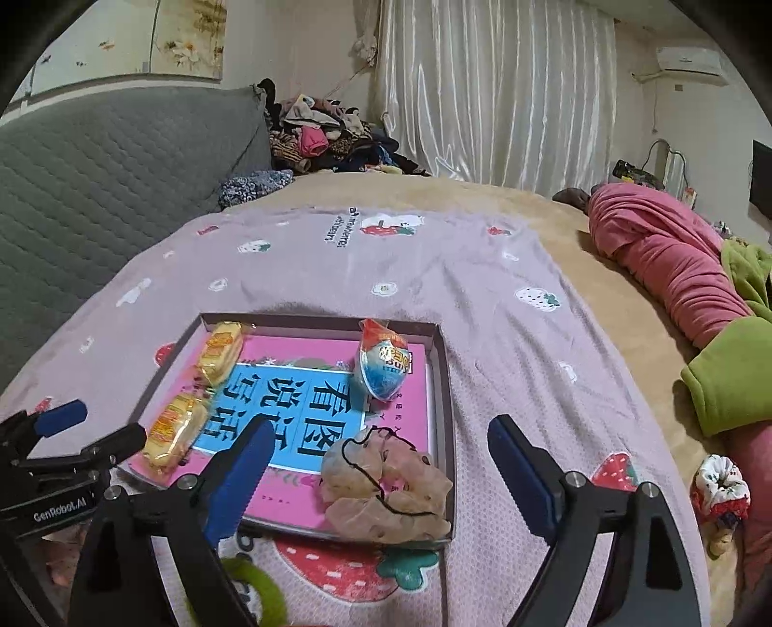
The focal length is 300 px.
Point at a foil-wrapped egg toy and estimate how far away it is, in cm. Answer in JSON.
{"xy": [383, 363], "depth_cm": 25.9}
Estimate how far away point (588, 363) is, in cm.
31.0
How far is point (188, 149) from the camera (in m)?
0.738
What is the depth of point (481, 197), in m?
1.003
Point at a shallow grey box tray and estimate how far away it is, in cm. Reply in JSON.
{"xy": [446, 386], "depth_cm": 26.6}
